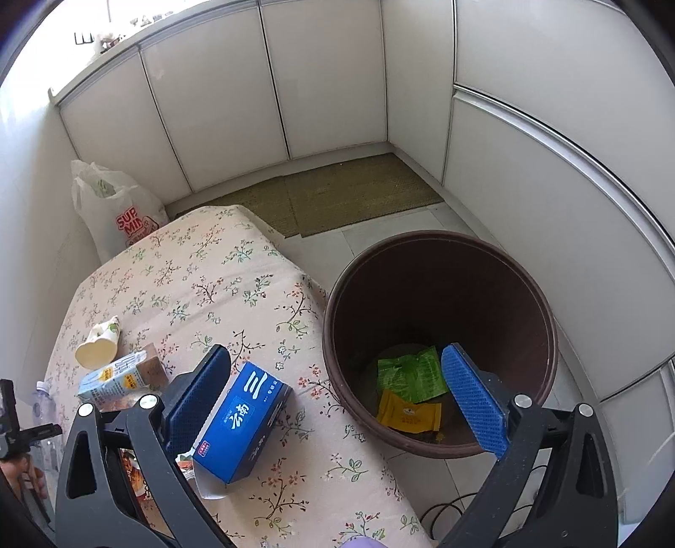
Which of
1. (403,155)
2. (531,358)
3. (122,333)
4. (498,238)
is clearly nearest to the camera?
(531,358)

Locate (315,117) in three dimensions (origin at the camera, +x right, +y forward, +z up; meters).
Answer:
(-0.081, 0.812, 0.568)

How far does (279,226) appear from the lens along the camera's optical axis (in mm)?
801

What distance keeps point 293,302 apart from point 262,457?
0.589 ft

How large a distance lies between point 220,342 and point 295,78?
0.84 meters

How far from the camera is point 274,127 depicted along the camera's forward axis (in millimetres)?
798

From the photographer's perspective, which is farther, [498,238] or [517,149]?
[498,238]

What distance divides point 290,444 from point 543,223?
21.82 inches

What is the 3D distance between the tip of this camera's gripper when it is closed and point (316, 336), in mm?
155

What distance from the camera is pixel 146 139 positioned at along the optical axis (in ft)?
2.07

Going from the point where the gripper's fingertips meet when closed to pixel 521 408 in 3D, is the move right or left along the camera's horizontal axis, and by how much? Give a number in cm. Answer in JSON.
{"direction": "right", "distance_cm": 5.5}

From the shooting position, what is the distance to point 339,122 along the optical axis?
33.55 inches

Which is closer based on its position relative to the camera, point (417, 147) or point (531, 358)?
point (531, 358)

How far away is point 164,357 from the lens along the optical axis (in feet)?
0.88

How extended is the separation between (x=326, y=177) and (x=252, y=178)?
29.5 centimetres

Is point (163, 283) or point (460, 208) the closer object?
point (163, 283)

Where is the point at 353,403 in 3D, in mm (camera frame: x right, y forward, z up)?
(13, 196, -105)

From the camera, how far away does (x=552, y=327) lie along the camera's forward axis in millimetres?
208

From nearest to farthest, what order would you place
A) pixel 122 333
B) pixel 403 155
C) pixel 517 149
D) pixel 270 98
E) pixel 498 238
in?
pixel 122 333 → pixel 517 149 → pixel 498 238 → pixel 270 98 → pixel 403 155

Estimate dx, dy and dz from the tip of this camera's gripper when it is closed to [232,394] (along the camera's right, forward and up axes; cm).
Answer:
(-8.8, 5.5, -6.1)

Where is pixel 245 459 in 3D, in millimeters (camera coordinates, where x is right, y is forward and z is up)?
(-73, 157, -144)

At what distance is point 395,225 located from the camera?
0.75m

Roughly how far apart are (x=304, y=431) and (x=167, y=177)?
38.48 inches

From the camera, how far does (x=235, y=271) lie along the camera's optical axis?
0.35 metres

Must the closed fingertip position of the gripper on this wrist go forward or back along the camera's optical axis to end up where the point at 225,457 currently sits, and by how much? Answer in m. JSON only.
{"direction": "forward", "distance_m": 0.020}

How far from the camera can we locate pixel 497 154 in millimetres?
452

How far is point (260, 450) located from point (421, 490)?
35.5 cm
